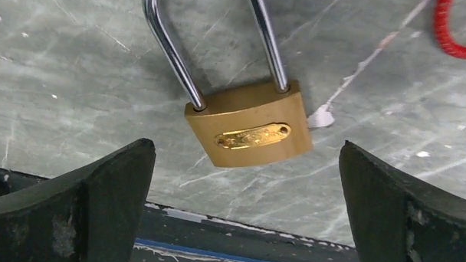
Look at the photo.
my fingertips and the brass padlock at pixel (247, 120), less than 0.03 metres apart? Return a boolean. Answer: True
